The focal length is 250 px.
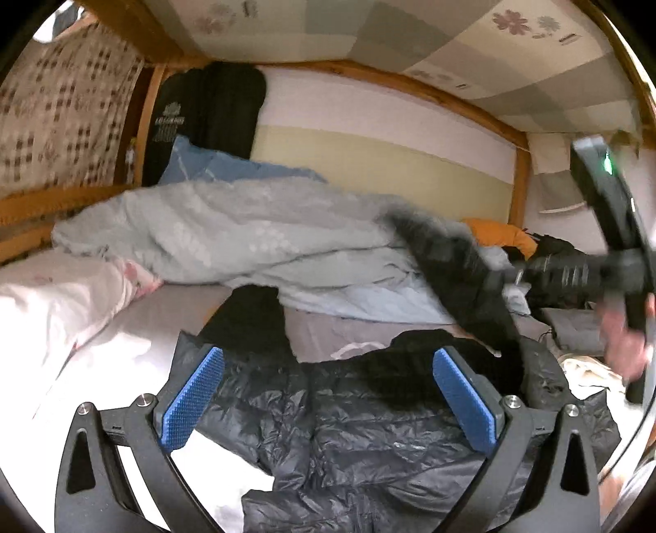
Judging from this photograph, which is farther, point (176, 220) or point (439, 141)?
point (439, 141)

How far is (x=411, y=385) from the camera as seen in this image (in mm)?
333

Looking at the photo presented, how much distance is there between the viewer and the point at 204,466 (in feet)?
0.590

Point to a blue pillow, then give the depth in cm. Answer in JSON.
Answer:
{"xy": [205, 164], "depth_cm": 84.0}

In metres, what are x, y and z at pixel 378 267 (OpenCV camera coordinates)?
(0.146, -0.020, 0.700)

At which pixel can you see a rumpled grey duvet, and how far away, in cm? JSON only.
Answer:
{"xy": [230, 234], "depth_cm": 58.9}

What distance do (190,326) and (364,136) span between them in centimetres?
101.2

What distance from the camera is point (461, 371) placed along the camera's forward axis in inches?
3.38

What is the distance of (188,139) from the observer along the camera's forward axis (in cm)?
83.2

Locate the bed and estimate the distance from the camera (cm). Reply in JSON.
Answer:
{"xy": [135, 324], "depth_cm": 37.7}

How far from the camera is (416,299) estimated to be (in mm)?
604

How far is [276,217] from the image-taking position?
65.1 cm

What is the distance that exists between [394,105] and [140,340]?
4.188ft

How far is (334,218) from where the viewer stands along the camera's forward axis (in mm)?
710

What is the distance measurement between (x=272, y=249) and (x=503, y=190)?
54.24 inches

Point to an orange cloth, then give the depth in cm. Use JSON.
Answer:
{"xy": [500, 234], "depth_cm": 102.0}

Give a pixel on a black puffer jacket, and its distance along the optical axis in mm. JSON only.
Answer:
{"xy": [361, 431], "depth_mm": 252}

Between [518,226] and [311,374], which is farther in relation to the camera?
[518,226]

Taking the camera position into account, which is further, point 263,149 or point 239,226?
point 263,149

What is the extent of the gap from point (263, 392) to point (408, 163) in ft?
3.735

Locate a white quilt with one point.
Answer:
[53,304]

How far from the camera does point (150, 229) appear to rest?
21.63 inches

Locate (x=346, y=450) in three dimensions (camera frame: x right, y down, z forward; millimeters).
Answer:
(21, 188, 221)
